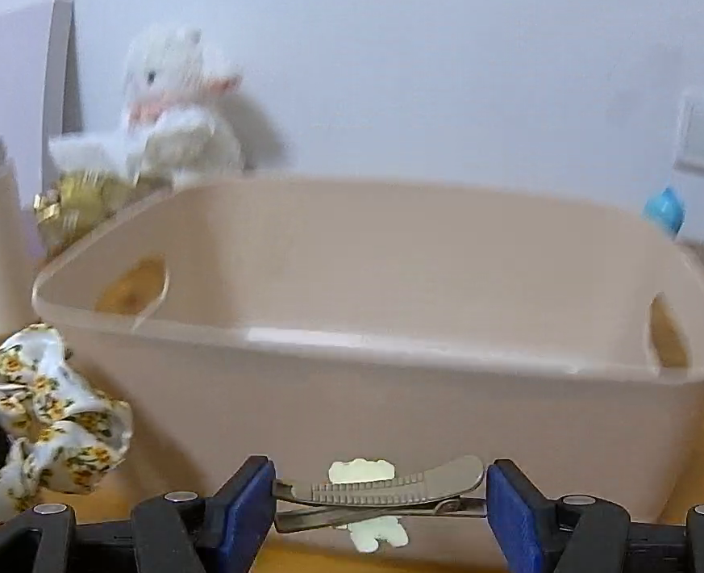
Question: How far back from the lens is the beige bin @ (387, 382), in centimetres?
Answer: 18.9

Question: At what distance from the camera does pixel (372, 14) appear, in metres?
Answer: 0.636

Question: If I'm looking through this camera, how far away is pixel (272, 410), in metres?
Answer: 0.206

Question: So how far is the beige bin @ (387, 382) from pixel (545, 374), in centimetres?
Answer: 5.0

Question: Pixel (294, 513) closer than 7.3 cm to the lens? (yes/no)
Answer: no

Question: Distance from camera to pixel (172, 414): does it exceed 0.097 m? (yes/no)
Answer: yes

